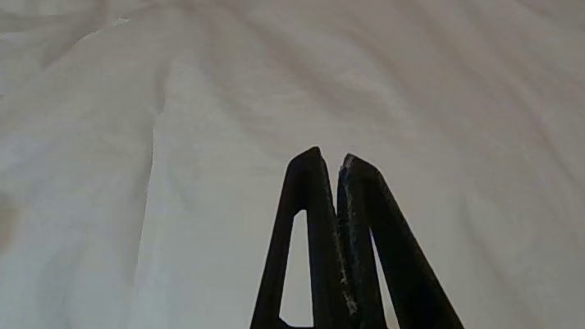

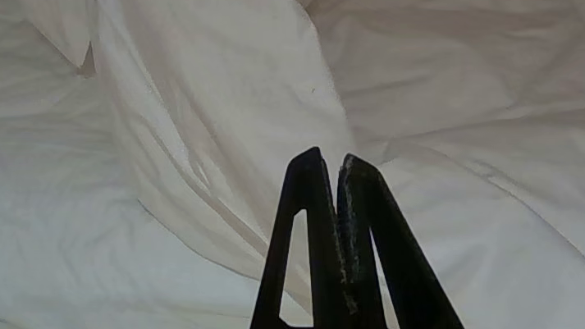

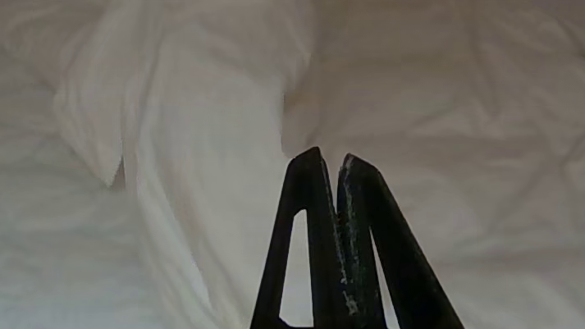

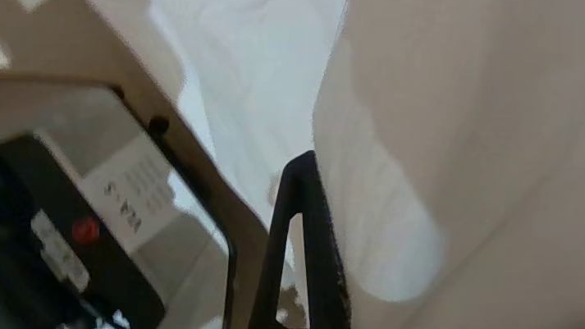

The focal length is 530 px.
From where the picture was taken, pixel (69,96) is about 0.68 metres away.
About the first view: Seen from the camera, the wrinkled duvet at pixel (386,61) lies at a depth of 0.39 metres.
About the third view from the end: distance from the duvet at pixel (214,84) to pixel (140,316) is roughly 0.21 metres
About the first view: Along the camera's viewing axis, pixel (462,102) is 0.36 metres out.
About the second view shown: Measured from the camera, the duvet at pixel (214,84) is 0.31 metres away.
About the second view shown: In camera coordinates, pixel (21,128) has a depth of 0.52 metres.
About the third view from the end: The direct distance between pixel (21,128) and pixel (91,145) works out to 0.08 metres.
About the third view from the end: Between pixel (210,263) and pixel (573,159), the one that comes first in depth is pixel (573,159).
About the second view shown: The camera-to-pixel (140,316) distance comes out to 0.41 metres.
